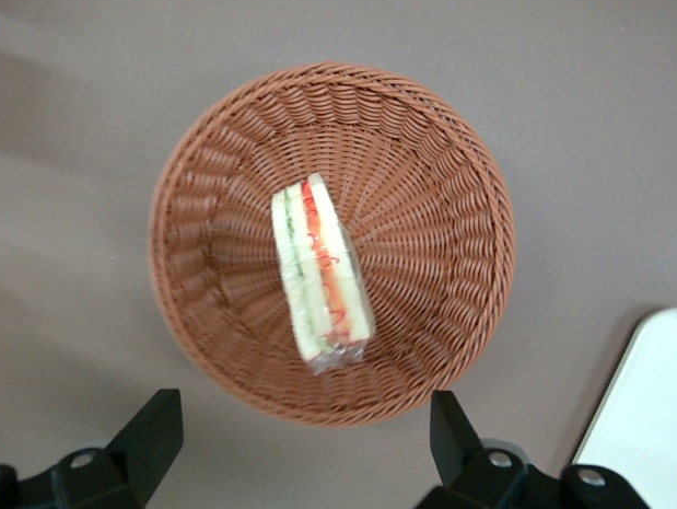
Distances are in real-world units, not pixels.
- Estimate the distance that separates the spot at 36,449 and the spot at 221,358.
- 9.6 inches.
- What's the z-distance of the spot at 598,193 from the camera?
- 14.9 inches.
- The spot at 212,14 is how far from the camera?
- 14.2 inches.
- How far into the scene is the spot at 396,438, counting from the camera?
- 16.5 inches.
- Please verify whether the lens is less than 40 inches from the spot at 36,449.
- Yes.
